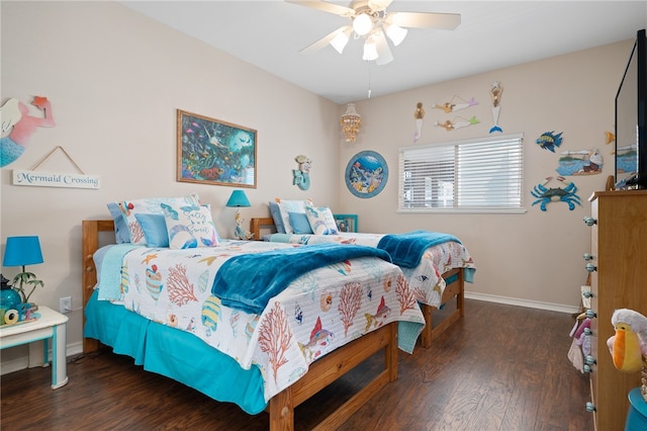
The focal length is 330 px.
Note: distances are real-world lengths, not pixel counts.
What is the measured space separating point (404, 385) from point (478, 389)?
16.7 inches

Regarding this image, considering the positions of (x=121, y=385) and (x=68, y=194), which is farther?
(x=68, y=194)

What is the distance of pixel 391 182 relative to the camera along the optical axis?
462 centimetres

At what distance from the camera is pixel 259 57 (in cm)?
353

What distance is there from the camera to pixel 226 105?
346 cm

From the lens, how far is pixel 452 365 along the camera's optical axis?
7.24 ft

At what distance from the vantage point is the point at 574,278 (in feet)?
11.1

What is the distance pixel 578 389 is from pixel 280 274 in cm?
189

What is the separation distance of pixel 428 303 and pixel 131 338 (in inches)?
79.0

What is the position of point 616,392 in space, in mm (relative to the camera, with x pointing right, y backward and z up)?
(1142, -1283, -688)

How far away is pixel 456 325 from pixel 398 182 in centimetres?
212

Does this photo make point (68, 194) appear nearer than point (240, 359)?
No

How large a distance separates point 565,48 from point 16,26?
181 inches

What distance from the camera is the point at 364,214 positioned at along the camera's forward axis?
486 centimetres

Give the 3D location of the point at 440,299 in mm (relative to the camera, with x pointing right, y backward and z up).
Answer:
(873, -2459, -631)

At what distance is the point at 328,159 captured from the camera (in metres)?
4.91

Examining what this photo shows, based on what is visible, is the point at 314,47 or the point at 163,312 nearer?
the point at 163,312

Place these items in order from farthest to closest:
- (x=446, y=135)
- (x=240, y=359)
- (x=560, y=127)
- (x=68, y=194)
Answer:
(x=446, y=135), (x=560, y=127), (x=68, y=194), (x=240, y=359)

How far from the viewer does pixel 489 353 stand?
7.86 ft

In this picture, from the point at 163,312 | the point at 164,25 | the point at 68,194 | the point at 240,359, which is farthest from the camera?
the point at 164,25

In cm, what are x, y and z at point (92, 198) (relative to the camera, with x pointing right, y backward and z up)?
(-174, -248, 13)

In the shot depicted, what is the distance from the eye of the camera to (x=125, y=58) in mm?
2650

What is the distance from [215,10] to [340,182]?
291 cm
